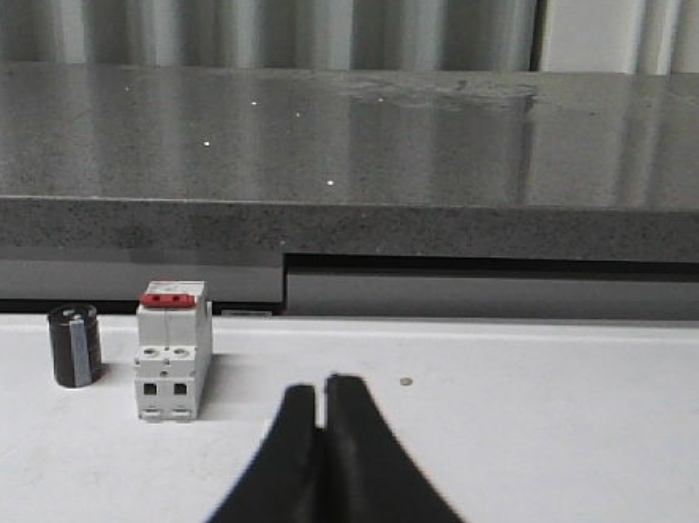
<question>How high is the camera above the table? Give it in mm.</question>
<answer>Approx. 274 mm</answer>
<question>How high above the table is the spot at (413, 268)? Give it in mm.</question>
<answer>Approx. 37 mm</answer>
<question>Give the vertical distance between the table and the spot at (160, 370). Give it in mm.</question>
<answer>Approx. 37 mm</answer>
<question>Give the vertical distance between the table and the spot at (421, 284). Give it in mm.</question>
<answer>Approx. 27 mm</answer>
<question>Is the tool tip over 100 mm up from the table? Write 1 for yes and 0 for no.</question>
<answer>1</answer>
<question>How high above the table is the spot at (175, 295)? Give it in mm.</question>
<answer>Approx. 72 mm</answer>
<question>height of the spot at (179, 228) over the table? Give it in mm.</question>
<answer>Approx. 68 mm</answer>
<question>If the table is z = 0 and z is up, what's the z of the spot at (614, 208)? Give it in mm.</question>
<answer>Approx. 90 mm</answer>
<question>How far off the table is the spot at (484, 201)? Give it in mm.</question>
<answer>Approx. 89 mm</answer>
